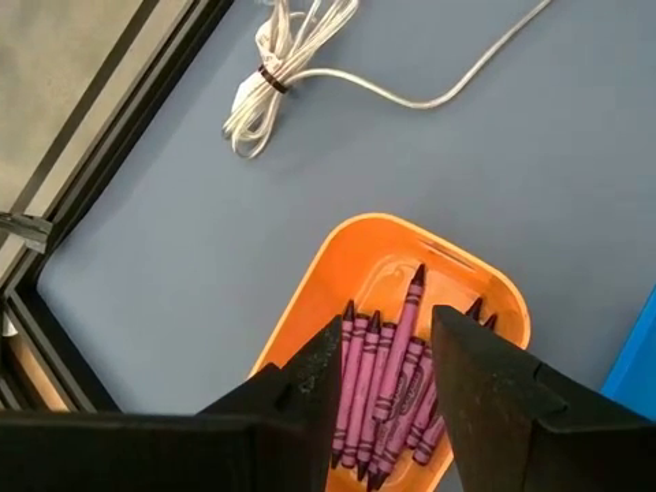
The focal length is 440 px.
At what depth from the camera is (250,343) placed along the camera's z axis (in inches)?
11.62

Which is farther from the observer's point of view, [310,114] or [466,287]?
[310,114]

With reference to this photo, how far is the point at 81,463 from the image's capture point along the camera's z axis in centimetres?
3.5

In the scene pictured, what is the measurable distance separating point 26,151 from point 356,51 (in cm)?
170.8

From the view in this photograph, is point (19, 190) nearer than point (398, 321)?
No

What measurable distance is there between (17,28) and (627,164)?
2.171 meters

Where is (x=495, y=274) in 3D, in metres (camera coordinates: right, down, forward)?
(0.072, 0.012, 0.188)

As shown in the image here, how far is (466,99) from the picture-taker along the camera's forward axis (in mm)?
264

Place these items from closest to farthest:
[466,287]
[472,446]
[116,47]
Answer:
[472,446]
[466,287]
[116,47]

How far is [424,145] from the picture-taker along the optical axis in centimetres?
27.0

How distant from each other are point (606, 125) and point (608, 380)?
5.52 inches

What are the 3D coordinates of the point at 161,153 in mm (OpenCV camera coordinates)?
(-129, -72, 345)

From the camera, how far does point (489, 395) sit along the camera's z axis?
71 mm

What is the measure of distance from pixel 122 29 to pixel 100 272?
1.467 meters

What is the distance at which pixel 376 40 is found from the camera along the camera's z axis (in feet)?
0.956

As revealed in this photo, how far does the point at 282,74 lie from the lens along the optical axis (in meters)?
0.281

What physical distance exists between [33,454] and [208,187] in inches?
11.90

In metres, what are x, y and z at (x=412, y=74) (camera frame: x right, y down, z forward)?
(0.053, -0.109, 0.279)

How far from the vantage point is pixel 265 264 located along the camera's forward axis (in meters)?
0.299

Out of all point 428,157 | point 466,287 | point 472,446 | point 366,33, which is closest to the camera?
point 472,446

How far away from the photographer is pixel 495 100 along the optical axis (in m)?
0.258

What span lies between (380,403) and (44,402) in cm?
27.3

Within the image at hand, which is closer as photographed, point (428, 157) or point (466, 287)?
point (466, 287)
